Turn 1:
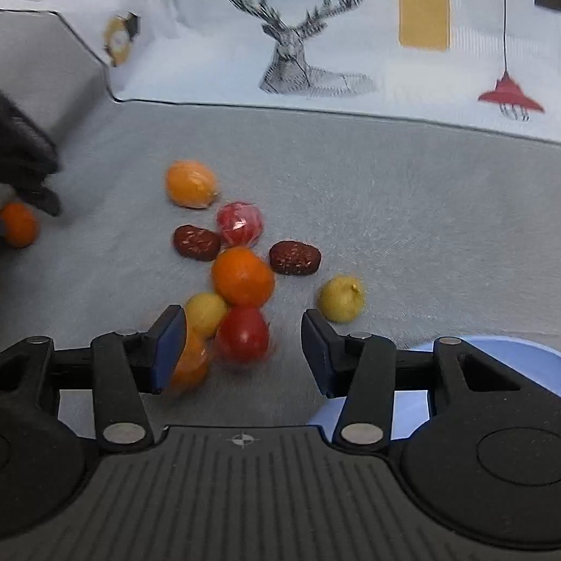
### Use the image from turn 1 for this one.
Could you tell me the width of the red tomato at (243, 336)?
0.028 metres

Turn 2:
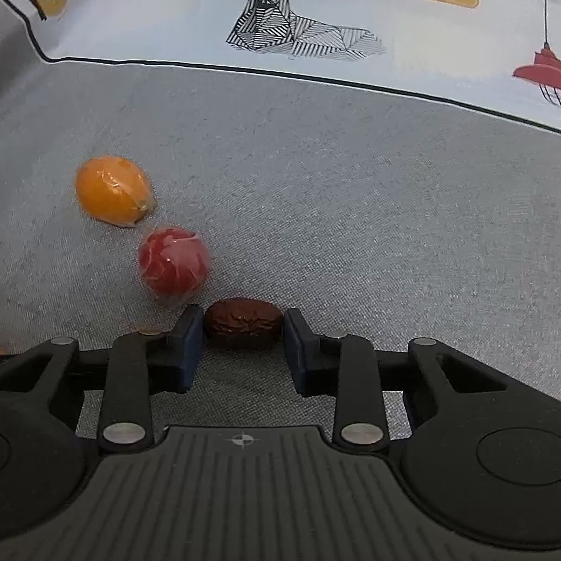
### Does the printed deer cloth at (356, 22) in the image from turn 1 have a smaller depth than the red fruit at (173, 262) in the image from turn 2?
no

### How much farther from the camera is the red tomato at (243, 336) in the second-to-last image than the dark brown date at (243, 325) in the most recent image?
0.057 metres

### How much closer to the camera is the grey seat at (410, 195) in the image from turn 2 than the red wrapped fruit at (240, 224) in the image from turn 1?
0.061 metres

